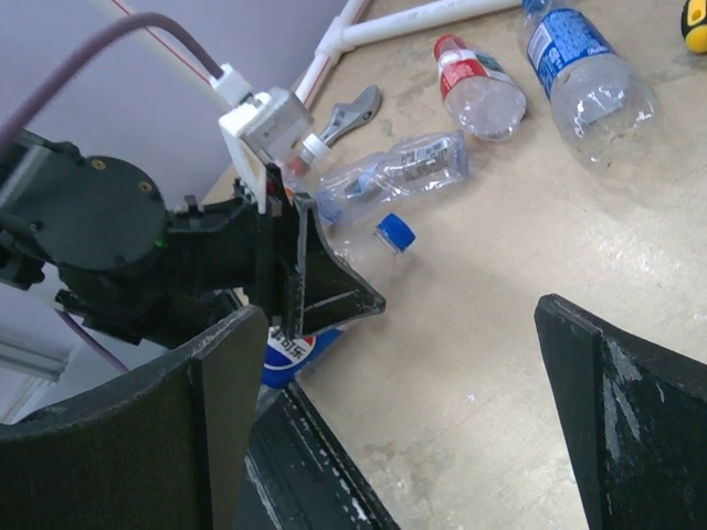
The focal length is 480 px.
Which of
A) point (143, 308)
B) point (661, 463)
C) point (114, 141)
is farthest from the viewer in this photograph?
point (114, 141)

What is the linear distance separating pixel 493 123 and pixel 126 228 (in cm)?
34.9

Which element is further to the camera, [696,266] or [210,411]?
[696,266]

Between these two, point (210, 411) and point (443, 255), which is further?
point (443, 255)

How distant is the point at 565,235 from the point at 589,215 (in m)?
0.024

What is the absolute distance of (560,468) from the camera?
0.267 meters

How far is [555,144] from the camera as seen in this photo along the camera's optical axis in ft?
1.423

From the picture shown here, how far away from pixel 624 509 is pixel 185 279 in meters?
0.259

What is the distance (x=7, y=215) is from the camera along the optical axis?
9.18 inches

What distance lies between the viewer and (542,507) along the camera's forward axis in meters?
0.260

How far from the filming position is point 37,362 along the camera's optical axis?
0.733 m

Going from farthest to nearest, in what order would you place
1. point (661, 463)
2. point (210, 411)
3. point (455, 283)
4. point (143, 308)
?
point (455, 283) > point (143, 308) > point (210, 411) > point (661, 463)

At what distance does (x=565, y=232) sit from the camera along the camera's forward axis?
0.367 m

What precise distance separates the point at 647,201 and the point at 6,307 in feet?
2.636

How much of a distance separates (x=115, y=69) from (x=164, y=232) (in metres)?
0.513

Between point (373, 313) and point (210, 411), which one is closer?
point (210, 411)

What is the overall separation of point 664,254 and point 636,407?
278mm

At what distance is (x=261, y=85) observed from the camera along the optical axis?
761 millimetres

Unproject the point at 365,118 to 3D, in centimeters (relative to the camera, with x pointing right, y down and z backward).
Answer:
(1.7, -19.8, -65.0)

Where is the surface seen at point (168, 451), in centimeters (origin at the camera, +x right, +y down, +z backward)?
(-3.2, 3.3, -8.7)

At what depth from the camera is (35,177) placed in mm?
242

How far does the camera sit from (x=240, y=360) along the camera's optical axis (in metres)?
0.123

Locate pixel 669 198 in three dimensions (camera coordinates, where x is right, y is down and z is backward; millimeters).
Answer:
(230, -49, -327)
